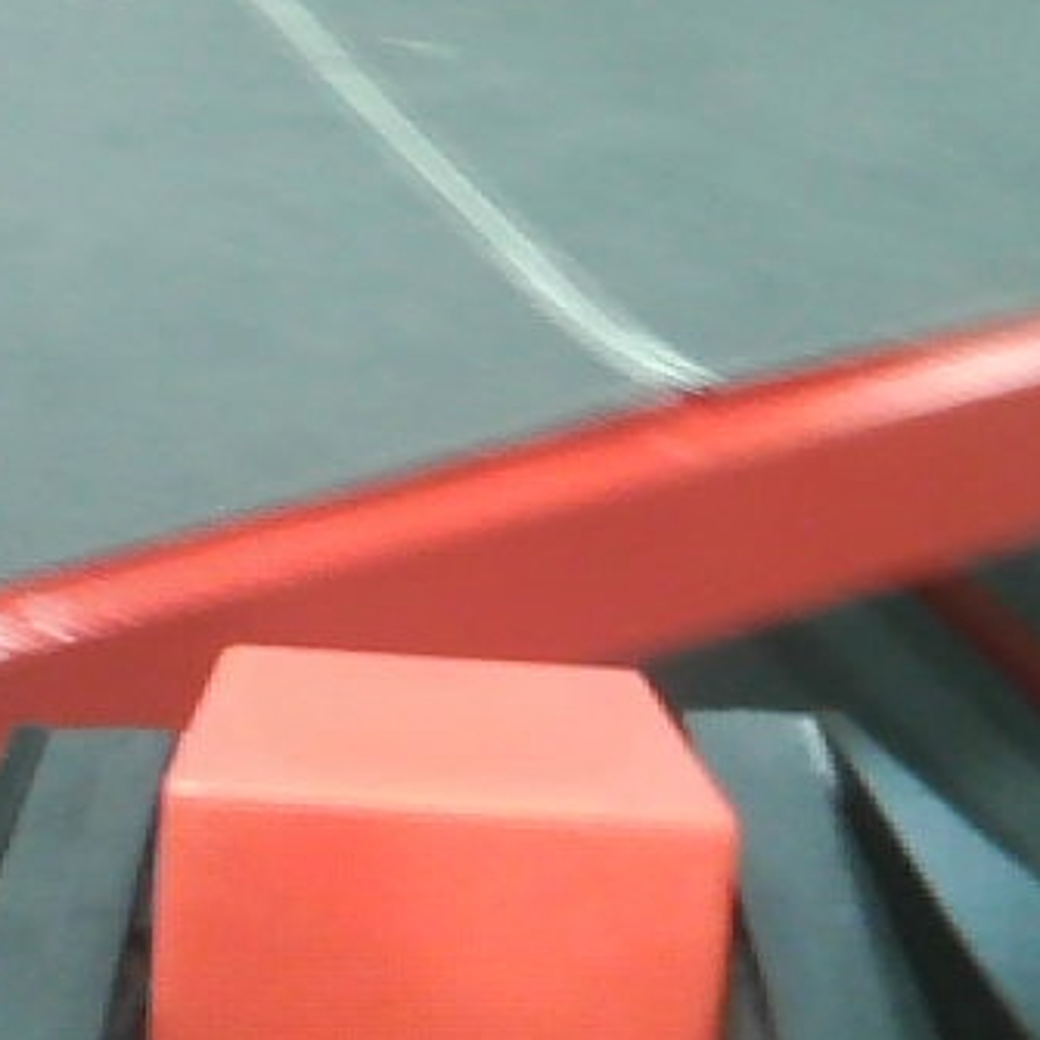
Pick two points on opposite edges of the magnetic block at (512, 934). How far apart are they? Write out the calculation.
True size ~ 3.2 cm
Edge pixels: (155, 922), (729, 942)
Size in the image = sqrt((729 - 155)**2 + (942 - 922)**2) = 574 px
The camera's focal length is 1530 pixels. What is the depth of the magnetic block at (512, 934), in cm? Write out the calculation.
Distance = focal length * true size / size in the image = 1530 * 3.2 / 574 = 8.5 cm
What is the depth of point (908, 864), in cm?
8.7
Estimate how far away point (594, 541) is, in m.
0.53
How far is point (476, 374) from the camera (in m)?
0.64
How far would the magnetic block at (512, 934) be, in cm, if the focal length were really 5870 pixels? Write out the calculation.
Distance = focal length * true size / size in the image = 5870 * 3.2 / 574 = 32.7 cm
